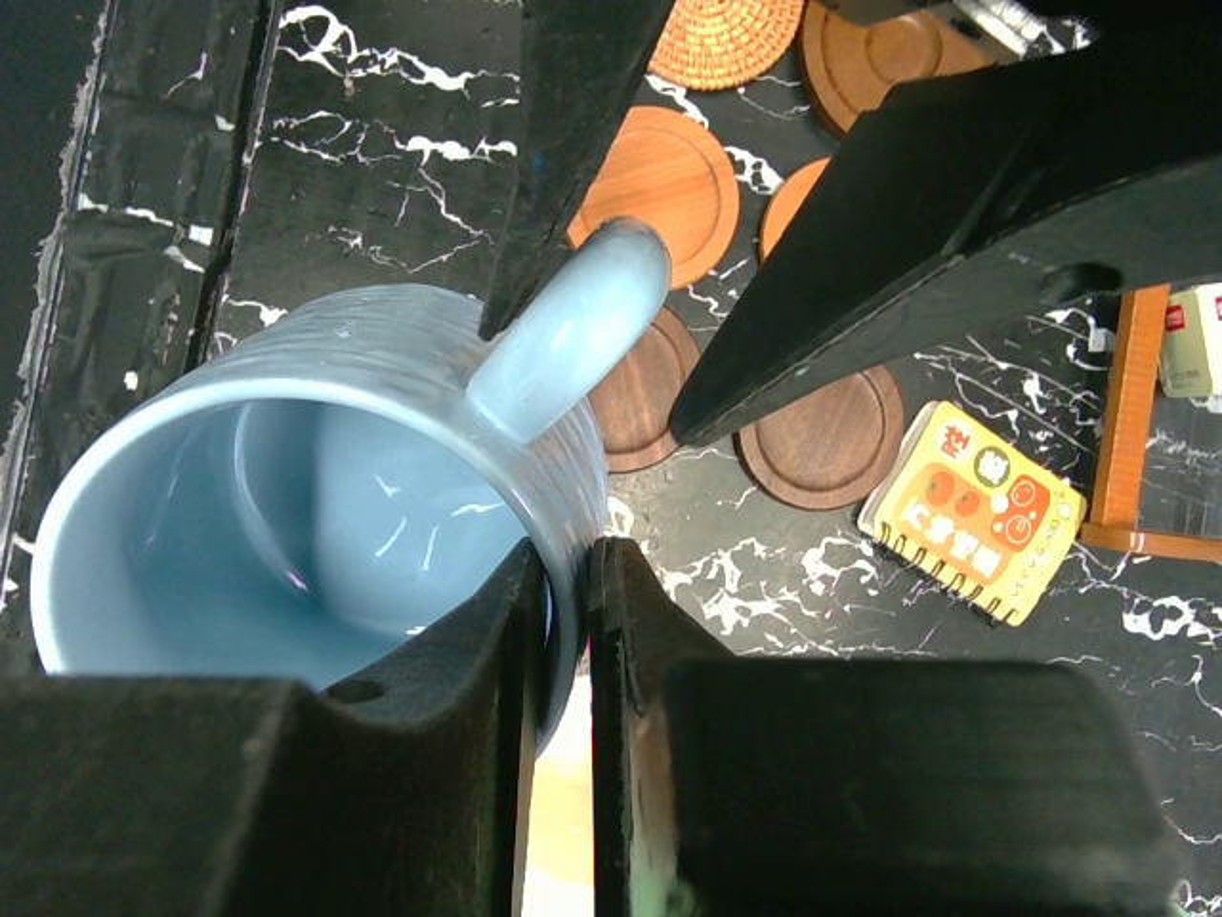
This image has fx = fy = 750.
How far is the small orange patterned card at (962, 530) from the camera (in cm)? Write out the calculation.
Physical size ≈ 8.1 cm
Edge pixels: (932, 576), (1017, 449)
Size in pixels = √((1017 − 932)² + (576 − 449)²) = 153 px
Depth = focal length × physical size / size in pixels = 750 × 8.1 / 153 = 39.7 cm
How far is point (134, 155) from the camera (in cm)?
34.7
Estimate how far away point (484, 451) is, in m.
0.12
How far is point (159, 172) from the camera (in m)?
0.35
